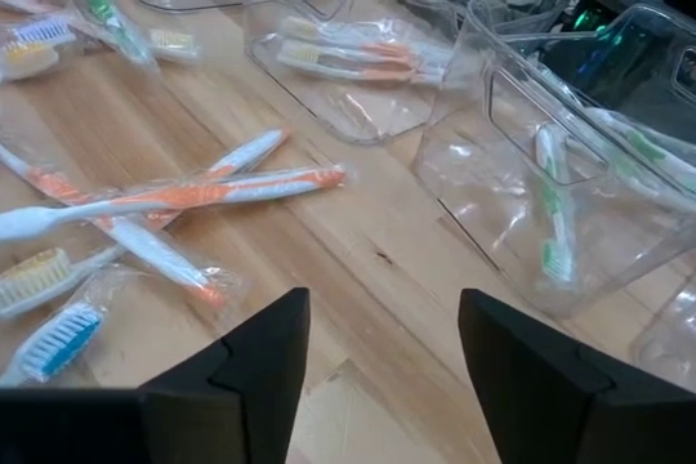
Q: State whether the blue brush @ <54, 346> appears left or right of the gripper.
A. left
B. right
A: A
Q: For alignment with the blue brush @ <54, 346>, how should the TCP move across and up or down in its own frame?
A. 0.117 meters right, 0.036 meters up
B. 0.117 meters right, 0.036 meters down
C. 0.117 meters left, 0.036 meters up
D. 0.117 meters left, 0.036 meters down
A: D
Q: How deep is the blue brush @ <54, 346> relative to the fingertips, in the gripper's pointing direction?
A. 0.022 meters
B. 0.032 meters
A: B
